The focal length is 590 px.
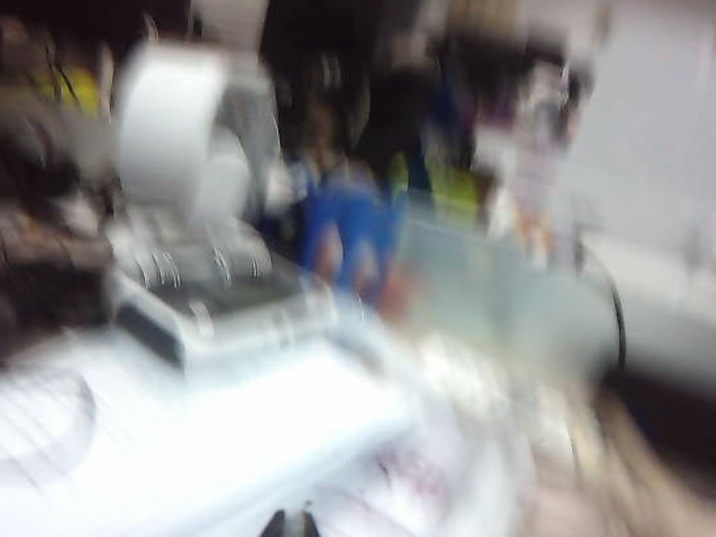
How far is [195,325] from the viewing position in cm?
47.6

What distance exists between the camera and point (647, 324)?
660 millimetres

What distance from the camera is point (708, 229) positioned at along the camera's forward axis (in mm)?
772

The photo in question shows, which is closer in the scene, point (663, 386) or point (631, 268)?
point (663, 386)

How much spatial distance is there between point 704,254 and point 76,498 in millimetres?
769

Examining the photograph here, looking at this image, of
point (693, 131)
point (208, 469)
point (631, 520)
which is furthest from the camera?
point (693, 131)

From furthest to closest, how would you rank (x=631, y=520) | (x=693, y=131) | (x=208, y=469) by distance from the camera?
(x=693, y=131) → (x=631, y=520) → (x=208, y=469)

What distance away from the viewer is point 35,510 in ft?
1.07

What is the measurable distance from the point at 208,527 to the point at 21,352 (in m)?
0.24

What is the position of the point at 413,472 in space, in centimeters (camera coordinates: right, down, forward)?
(4.6, 16.9, 48.8)

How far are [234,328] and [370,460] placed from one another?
0.510ft

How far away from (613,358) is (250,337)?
0.43 meters

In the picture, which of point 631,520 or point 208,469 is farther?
point 631,520

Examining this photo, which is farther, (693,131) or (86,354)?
(693,131)

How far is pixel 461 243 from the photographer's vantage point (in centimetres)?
72.2

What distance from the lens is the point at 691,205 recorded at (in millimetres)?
779

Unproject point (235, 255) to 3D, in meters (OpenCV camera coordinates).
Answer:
(-0.129, -0.014, 0.624)

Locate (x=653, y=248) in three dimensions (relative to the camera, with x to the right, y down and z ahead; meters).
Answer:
(0.401, -0.026, 0.814)

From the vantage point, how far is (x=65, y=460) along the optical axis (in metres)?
0.37

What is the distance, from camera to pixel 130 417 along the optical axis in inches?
16.29

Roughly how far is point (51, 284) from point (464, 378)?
432 mm

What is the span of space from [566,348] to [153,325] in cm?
47.1

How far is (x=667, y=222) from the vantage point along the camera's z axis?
2.620 ft
